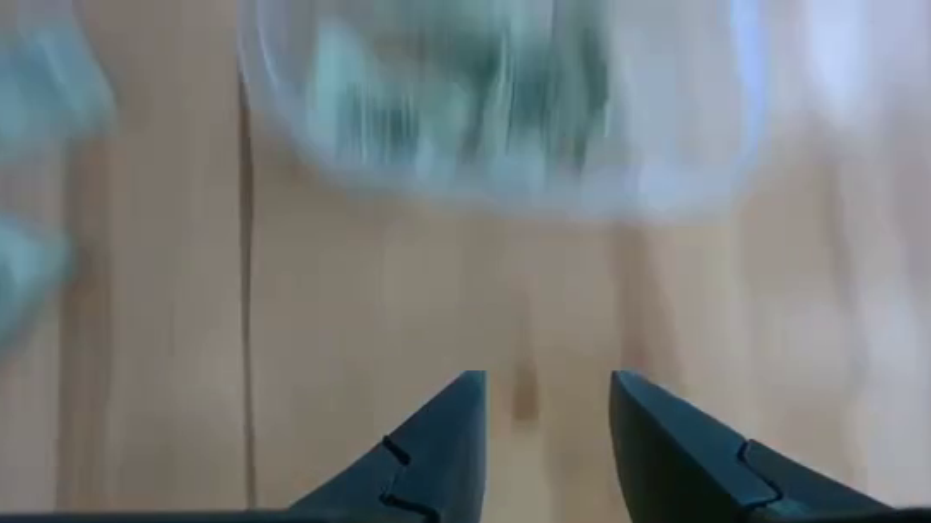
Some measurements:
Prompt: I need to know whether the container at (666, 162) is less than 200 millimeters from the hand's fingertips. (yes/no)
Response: Yes

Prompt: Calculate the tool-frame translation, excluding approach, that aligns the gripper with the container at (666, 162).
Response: Right: 48 millimeters, up: 32 millimeters

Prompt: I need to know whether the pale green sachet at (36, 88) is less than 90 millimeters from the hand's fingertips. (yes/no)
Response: No

